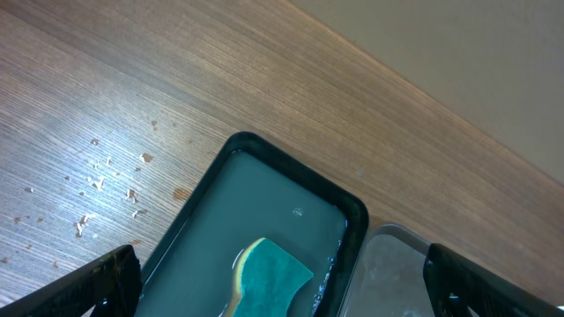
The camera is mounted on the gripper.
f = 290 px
Operator: As viewed from the wrist camera, by how much is the green sponge near (270, 276) above or below the gripper's line? (Unit: cm)
Robot: 15.5 cm down.
Operator: Checking alignment with the green sponge near (270, 276): does the arm go left or right?
Robot: Left.
